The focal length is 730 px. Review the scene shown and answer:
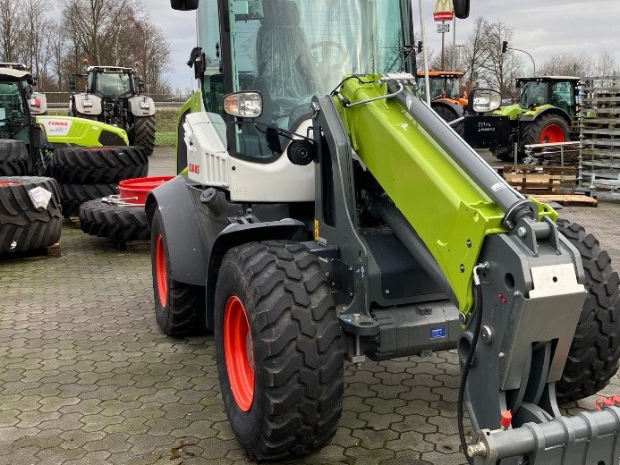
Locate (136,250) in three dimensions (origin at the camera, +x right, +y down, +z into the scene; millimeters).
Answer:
(-2203, 230, 9439)

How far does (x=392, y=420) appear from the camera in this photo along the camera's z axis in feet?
14.0

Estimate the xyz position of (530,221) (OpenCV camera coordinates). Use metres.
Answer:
(0.88, -0.04, 2.85)

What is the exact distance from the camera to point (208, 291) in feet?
14.8

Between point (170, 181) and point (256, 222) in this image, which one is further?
point (170, 181)

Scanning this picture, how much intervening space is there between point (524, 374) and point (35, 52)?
50.8 m

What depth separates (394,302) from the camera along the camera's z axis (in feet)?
12.5

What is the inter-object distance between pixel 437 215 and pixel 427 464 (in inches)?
53.9

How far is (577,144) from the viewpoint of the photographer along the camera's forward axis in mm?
16337

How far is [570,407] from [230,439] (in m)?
1.98

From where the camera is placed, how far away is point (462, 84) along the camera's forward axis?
33.8 m

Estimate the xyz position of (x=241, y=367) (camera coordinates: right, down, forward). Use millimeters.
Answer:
(-389, 770, 4201)

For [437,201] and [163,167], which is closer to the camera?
[437,201]

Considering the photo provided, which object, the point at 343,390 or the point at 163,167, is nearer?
the point at 343,390

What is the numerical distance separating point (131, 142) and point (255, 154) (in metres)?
17.8

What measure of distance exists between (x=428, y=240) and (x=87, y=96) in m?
18.8

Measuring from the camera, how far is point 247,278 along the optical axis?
368 cm

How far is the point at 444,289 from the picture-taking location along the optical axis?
134 inches

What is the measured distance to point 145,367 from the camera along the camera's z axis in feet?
17.2

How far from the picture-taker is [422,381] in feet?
16.0

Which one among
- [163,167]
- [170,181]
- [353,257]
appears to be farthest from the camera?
[163,167]

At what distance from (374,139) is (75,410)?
8.12ft

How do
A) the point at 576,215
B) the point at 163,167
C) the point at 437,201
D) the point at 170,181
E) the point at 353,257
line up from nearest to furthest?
the point at 437,201 < the point at 353,257 < the point at 170,181 < the point at 576,215 < the point at 163,167
